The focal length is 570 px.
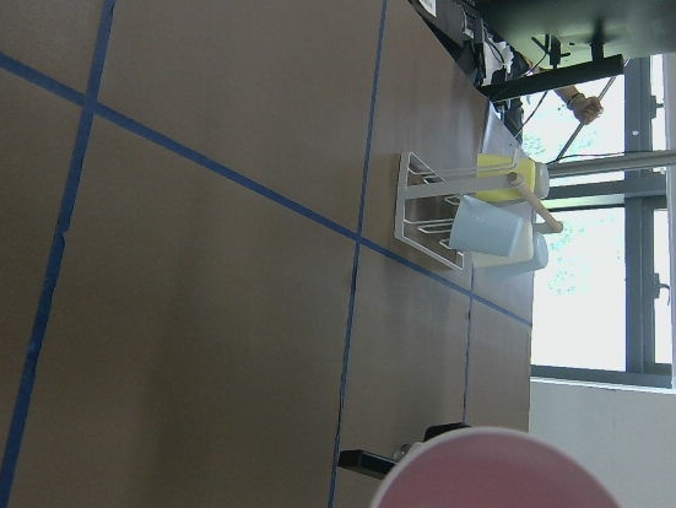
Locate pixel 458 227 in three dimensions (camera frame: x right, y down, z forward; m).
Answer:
(0.162, -0.036, 0.775)

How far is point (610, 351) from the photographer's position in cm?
253.9

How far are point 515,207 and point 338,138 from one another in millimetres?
316

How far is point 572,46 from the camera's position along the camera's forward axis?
3.951 feet

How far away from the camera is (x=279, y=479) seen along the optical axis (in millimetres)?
599

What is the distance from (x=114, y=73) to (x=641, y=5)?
96.2 cm

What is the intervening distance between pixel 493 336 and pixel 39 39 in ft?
3.209

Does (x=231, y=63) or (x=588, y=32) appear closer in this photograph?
(x=231, y=63)

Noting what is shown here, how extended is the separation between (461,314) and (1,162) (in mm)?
810

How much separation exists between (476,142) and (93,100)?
82.6 cm

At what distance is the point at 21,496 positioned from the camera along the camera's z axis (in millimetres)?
377

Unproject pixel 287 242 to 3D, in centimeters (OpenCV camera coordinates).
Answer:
(-5.5, -1.3, 62.4)

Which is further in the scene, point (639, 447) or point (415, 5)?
point (639, 447)

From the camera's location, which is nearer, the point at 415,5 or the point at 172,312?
the point at 172,312

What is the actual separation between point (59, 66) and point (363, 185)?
425mm

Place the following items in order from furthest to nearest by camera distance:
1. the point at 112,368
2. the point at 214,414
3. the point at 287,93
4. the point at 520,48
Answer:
the point at 520,48
the point at 287,93
the point at 214,414
the point at 112,368

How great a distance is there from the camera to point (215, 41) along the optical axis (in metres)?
0.543

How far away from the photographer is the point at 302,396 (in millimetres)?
635

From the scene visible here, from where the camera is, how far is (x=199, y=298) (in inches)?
20.26

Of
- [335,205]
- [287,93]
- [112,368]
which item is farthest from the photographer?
[335,205]

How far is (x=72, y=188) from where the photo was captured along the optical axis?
0.416 metres

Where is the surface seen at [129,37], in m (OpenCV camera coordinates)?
(-0.170, -0.176, 0.462)

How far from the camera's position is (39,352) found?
1.285 feet
